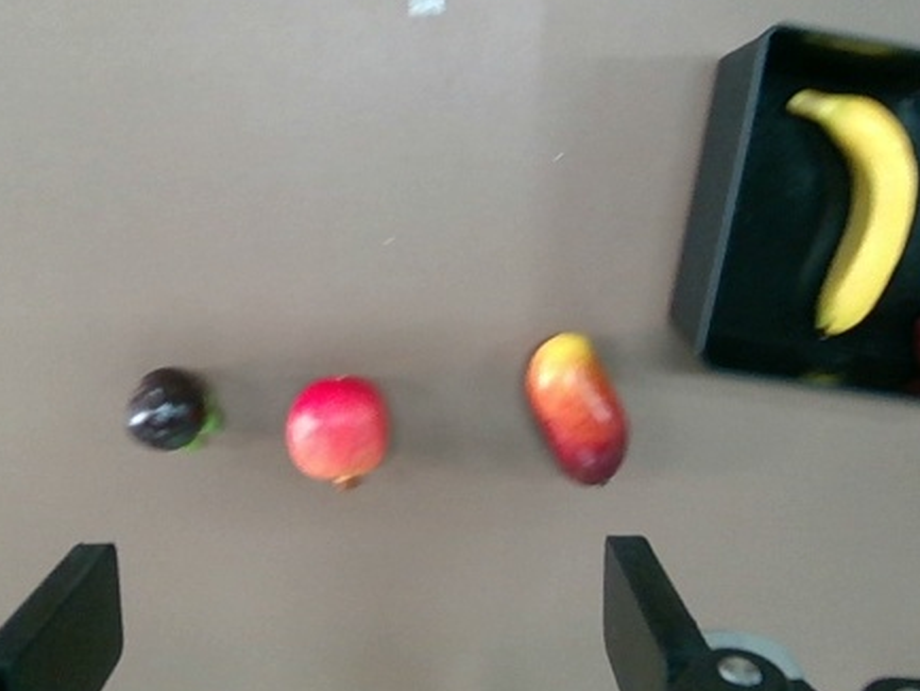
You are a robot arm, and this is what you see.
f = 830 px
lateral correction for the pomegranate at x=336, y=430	left
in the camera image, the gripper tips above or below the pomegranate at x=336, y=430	below
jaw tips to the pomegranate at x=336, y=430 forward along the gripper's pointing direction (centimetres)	43
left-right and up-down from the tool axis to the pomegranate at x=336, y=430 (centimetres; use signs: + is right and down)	(-5, 11)
